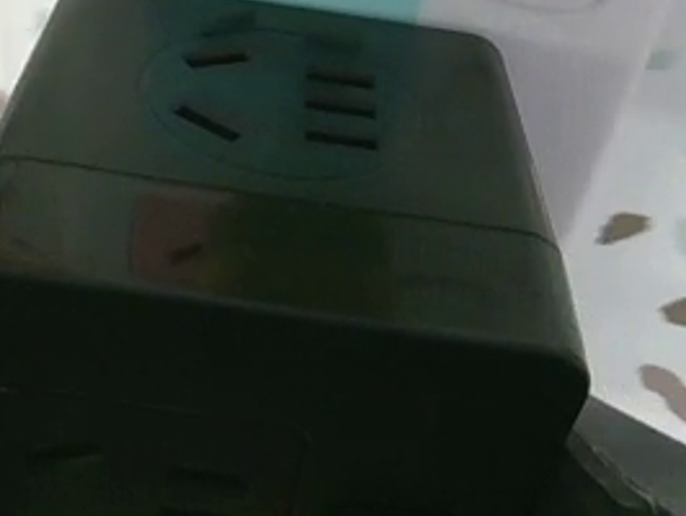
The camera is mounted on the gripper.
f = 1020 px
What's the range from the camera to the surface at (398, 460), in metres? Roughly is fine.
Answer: About 0.10m.
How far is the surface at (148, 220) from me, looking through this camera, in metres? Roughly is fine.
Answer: The surface at (148, 220) sits about 0.09m away.
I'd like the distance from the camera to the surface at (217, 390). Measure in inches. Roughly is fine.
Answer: Roughly 4in from the viewpoint.
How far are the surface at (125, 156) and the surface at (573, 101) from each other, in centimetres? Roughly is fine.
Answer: They're about 7cm apart.
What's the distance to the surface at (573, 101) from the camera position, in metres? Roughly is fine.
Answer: Around 0.14m.
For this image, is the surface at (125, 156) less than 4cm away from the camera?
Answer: no
